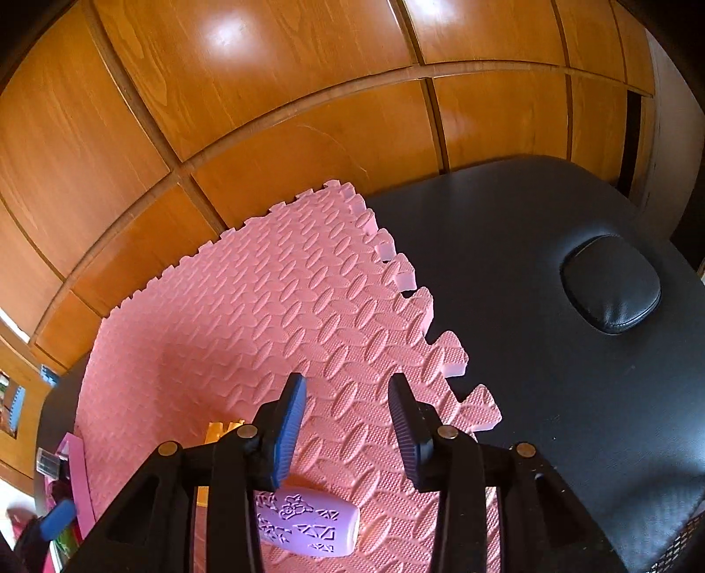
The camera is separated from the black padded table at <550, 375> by 141 millimetres.
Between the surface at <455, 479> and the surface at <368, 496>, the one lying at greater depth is the surface at <368, 496>.
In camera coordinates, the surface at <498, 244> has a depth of 223 millimetres.
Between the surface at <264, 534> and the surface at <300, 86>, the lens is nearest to the surface at <264, 534>.
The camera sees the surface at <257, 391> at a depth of 201 millimetres.
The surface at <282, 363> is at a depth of 210 millimetres.
